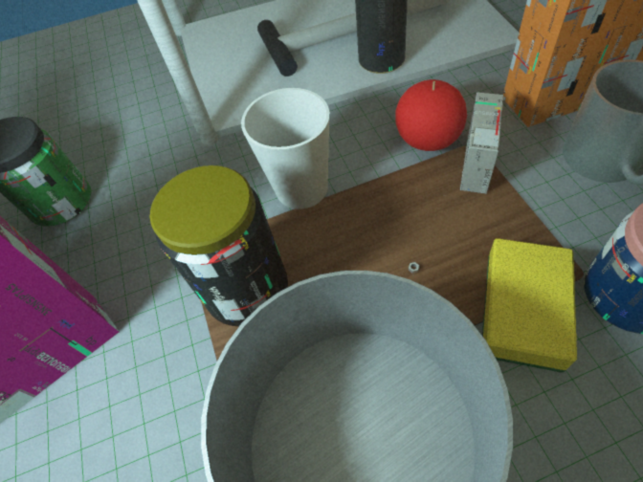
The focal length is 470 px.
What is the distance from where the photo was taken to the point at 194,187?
37.8 centimetres

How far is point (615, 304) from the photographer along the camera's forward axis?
400 millimetres

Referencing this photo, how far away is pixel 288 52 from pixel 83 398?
497mm

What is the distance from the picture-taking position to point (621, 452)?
0.368 meters

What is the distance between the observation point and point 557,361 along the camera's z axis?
389mm

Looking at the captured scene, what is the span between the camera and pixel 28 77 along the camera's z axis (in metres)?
0.751

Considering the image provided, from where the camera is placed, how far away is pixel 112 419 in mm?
435

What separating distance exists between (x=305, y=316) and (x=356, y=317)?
50mm

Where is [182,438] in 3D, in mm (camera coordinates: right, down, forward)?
(-123, 175, 418)

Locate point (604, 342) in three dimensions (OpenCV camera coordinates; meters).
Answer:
(0.260, 0.094, 0.418)

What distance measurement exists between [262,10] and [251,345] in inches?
24.19

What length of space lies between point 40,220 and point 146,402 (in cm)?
26.7

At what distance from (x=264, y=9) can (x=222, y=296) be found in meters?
0.561

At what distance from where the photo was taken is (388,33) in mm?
592

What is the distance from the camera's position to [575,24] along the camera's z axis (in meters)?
0.465

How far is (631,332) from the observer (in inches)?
16.52

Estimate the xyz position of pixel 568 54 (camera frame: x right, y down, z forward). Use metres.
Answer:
(0.269, -0.203, 0.495)

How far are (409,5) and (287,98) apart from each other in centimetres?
32.9
